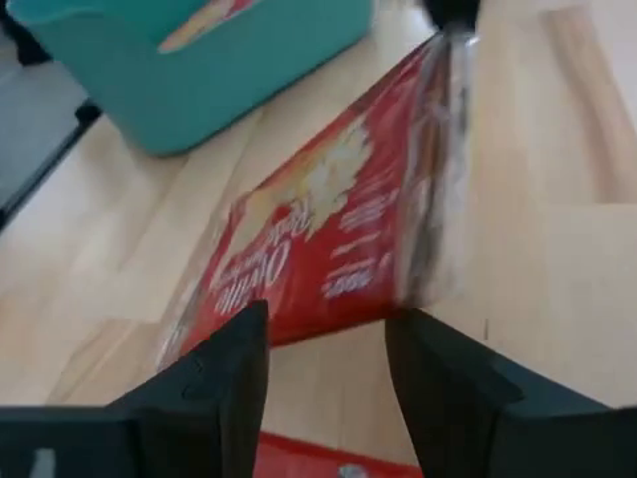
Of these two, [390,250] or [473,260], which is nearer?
[390,250]

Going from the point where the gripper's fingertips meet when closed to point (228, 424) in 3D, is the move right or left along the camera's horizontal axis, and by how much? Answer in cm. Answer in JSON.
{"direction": "left", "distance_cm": 1.7}

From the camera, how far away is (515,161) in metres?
0.23

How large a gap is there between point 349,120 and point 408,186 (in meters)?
0.06

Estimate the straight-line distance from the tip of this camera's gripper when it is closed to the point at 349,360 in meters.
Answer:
0.08

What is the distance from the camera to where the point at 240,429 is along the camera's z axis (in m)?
0.07

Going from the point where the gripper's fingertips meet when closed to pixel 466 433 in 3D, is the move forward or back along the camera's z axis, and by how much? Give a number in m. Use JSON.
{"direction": "back", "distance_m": 0.041}

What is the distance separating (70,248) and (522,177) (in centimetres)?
28.3

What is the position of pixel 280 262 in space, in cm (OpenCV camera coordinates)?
(-1.2, 0.7, 13.7)

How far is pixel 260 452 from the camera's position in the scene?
0.491ft

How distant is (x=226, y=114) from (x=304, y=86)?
7.0cm

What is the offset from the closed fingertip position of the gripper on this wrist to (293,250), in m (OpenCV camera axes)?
(-0.012, -0.016, 0.025)

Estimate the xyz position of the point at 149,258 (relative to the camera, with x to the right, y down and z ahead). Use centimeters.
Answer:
(-10.4, 1.2, 25.6)

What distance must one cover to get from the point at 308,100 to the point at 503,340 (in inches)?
9.11

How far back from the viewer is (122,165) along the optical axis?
0.34m

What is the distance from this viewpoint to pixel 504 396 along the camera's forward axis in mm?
62

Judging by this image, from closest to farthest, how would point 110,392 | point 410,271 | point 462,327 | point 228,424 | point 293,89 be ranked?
point 228,424
point 410,271
point 462,327
point 110,392
point 293,89

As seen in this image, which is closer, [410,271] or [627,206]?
[410,271]

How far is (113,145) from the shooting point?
0.37m

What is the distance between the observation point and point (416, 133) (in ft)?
0.38

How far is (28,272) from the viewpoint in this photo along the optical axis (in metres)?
0.28

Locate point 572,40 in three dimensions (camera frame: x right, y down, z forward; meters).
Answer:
(0.167, -0.131, 0.290)

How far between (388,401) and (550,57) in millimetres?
249

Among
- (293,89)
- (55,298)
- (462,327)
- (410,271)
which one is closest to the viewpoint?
(410,271)

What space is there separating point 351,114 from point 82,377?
182 mm

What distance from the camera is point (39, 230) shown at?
12.26 inches
